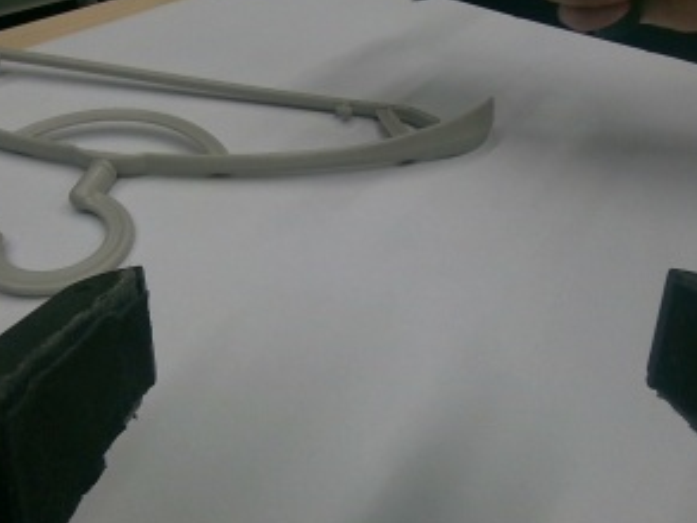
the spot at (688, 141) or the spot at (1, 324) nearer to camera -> the spot at (1, 324)
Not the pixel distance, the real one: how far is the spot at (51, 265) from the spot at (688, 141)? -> 39.2 cm
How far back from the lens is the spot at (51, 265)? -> 22.6 cm
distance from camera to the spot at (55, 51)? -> 37.7 cm
